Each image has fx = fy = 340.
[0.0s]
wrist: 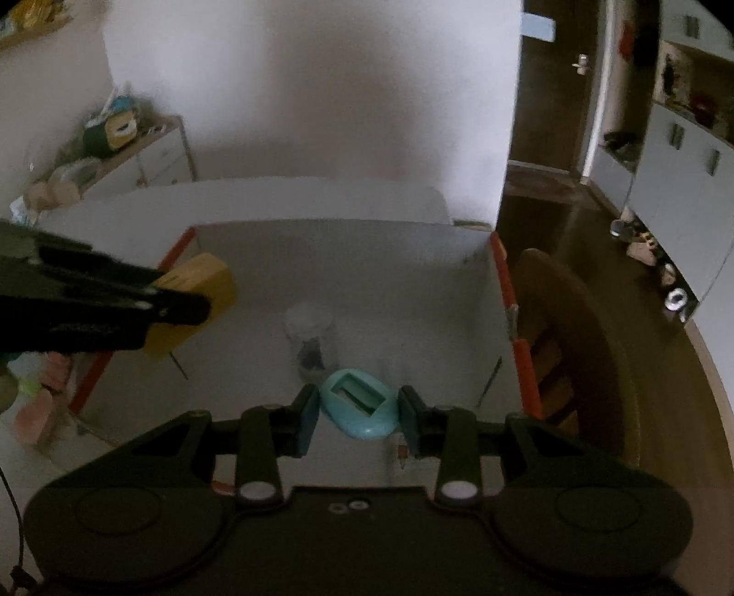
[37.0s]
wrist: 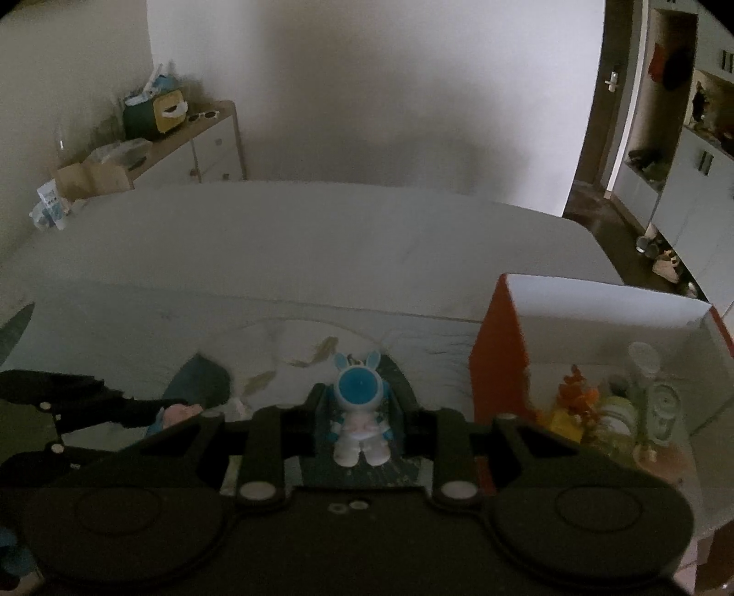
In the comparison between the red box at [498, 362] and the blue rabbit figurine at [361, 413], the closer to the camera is the blue rabbit figurine.
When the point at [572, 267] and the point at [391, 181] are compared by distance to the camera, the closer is the point at [572, 267].
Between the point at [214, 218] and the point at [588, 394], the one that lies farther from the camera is the point at [214, 218].
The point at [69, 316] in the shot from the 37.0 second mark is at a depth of thirty-six centimetres.
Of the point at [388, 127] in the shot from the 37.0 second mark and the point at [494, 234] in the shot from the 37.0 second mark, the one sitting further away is the point at [388, 127] in the shot from the 37.0 second mark.
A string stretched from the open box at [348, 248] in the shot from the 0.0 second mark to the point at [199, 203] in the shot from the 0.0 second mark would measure forty-two centimetres.
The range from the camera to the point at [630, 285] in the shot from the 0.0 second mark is one hundred forty-seven centimetres.
